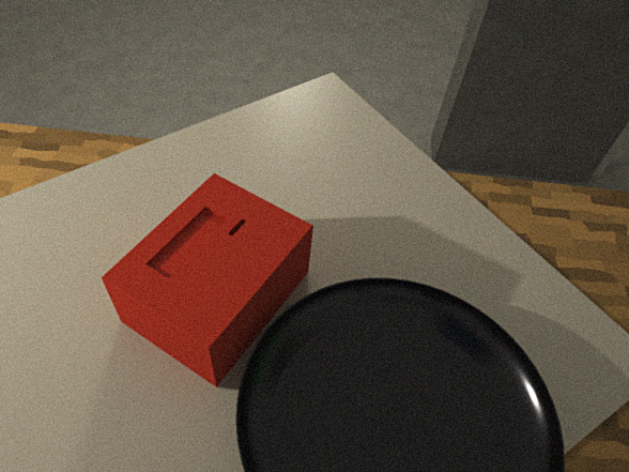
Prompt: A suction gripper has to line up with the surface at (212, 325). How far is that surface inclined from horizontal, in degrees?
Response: 0 deg

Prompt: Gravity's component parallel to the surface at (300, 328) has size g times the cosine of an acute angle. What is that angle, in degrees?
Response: 52 deg

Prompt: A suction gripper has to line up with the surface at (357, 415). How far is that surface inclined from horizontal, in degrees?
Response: 0 deg

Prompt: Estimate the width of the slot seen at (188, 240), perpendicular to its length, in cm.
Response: 2 centimetres

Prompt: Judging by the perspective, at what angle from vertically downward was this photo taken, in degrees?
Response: 39 deg

